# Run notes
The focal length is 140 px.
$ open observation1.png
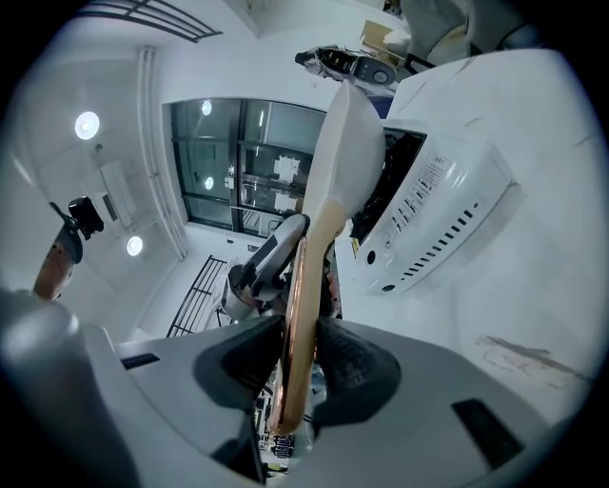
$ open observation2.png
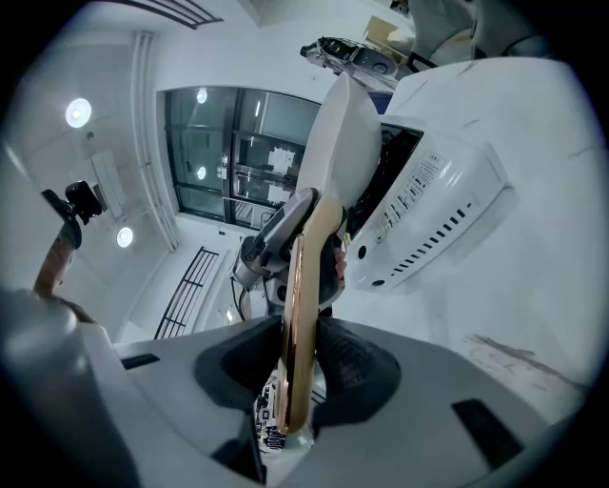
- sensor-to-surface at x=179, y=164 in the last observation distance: 2.84m.
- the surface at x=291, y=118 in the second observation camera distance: 2.19m.
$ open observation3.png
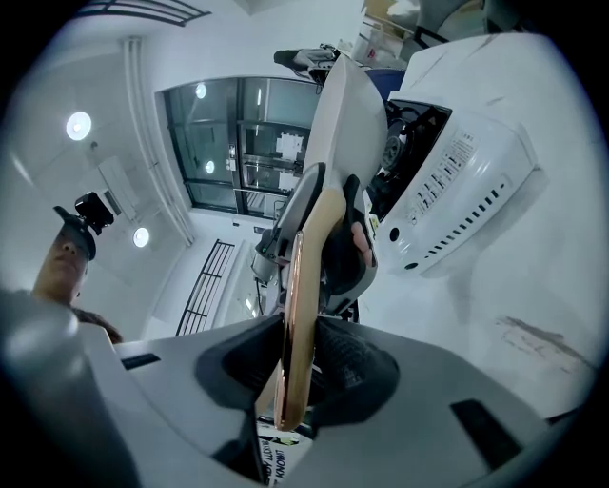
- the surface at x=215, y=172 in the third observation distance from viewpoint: 3.24m.
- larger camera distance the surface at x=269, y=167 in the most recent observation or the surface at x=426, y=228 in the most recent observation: The surface at x=269, y=167 in the most recent observation.
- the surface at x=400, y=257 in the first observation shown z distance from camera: 0.17m.
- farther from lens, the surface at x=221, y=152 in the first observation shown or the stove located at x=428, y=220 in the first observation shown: The surface at x=221, y=152 in the first observation shown.
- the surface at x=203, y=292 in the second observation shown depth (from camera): 3.49m.
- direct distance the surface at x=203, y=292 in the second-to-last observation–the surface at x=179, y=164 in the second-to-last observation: 3.57m.
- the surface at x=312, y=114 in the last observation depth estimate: 2.12m.
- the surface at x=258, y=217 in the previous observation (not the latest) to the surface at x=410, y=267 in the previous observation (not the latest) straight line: 4.15m.
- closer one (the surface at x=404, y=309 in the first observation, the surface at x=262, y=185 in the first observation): The surface at x=404, y=309 in the first observation.
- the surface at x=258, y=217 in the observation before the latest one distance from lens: 3.99m.
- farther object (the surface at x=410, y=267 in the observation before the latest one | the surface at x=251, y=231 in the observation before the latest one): The surface at x=251, y=231 in the observation before the latest one.
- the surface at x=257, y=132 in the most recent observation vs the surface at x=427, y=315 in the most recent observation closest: The surface at x=427, y=315 in the most recent observation.
